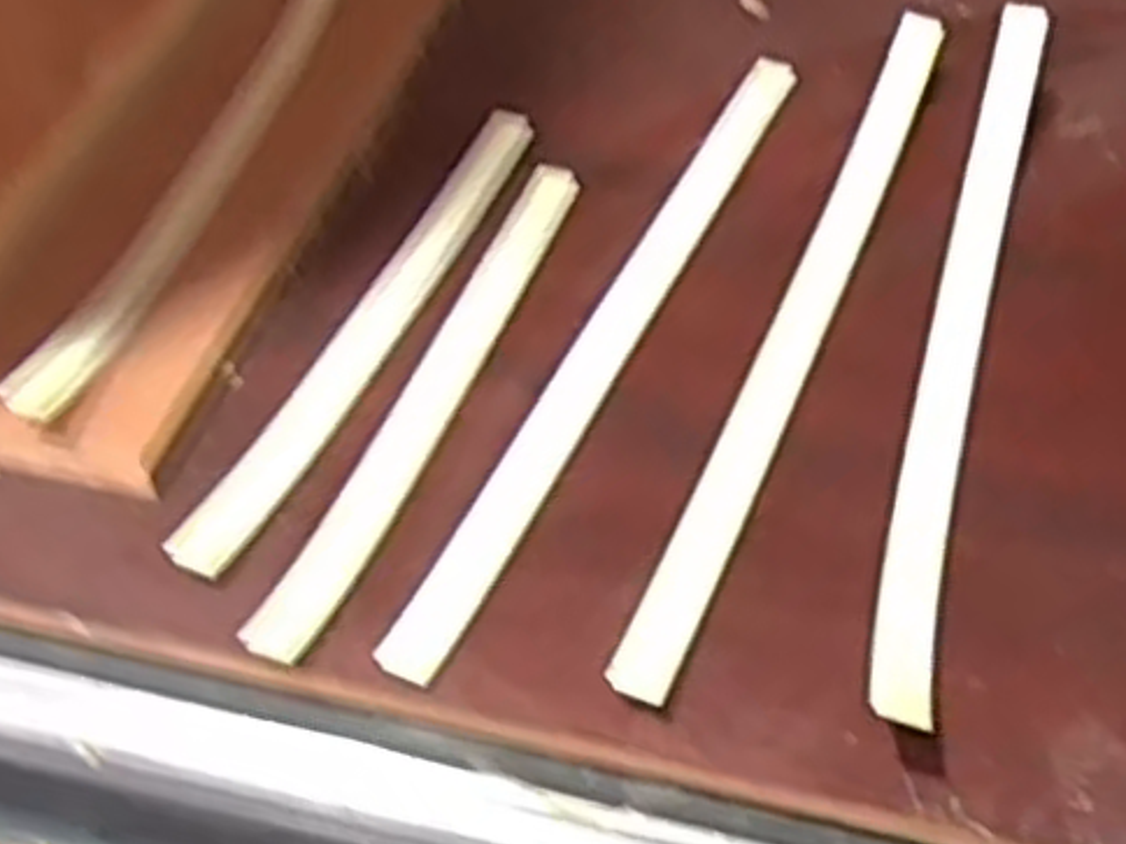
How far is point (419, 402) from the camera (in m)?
0.746
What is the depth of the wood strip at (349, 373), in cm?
78.0
